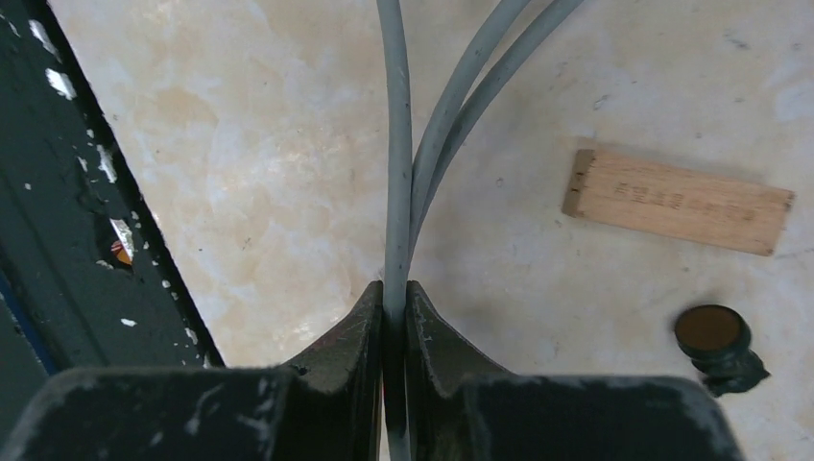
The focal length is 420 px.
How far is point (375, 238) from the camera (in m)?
0.165
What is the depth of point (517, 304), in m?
0.170
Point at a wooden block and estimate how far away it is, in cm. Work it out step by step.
Location: (629, 192)
Endpoints: (570, 179), (782, 226)
Apparent size = sqrt((782 - 570)**2 + (226 - 179)**2) = 217 px
Real size ~ 7.6 cm
Distance from the camera = focal length * real size / apparent size = 420 * 7.6 / 217 = 14.7 cm
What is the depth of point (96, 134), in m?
0.158
